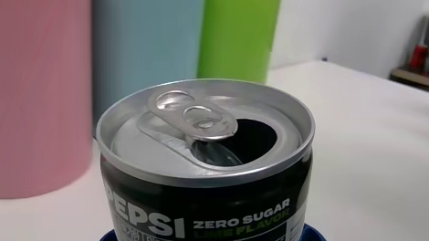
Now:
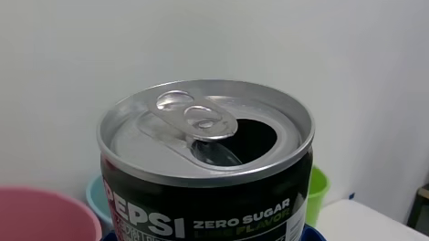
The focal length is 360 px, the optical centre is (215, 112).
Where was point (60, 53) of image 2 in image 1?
out of view
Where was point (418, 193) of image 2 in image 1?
[392, 73]
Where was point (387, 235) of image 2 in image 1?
[352, 78]
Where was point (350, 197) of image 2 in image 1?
[324, 59]
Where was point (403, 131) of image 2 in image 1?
[374, 1]
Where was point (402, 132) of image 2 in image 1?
[372, 1]
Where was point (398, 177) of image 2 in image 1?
[370, 49]
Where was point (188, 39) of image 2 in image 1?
out of view
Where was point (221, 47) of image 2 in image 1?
out of view
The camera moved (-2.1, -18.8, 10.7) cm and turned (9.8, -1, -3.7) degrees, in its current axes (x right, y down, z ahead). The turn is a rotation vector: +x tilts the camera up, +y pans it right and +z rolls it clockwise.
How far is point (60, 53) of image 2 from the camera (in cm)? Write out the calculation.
In image 1: out of view, so can't triangulate
Estimated depth: about 35.7 cm
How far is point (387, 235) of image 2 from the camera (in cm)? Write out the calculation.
In image 1: (352, 78)
Lens distortion: small
With the camera's turn undone = (352, 78) rotated by (-9.8, 1, 3.7) degrees = (359, 149)
Disparity in y = 149 - 235 = -86 px
Pixels from centre = 149 - 112 = 37 px
Depth = (focal length * move down - pixels from centre * move ahead) / disparity = (360 * (-18.8) - 37 * 10.7) / (-86) = (-6768 - 395.9) / (-86) = -7163.9 / (-86) = 83.3 cm
